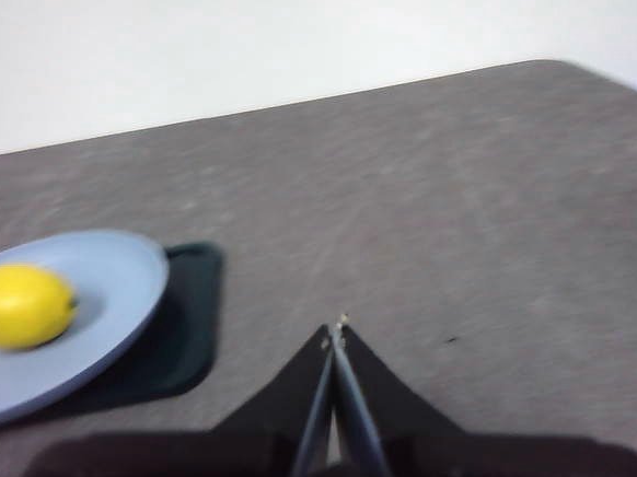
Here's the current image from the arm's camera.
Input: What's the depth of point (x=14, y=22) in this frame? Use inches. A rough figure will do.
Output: About 26 in
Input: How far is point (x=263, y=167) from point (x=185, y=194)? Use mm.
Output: About 93 mm
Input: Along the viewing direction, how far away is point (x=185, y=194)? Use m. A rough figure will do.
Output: About 0.54 m
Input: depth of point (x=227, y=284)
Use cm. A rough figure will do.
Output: About 39 cm
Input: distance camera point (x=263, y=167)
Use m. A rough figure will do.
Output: About 0.57 m
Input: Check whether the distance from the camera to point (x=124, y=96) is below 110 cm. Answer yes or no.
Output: Yes
